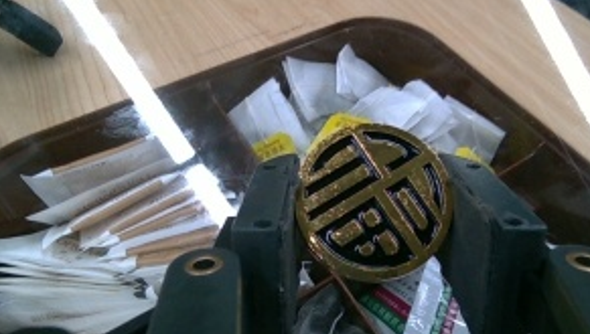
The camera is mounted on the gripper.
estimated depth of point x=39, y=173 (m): 0.211
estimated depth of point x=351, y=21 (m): 0.262
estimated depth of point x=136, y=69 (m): 0.329
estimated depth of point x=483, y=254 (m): 0.072
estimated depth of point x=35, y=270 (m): 0.186
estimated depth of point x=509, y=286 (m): 0.070
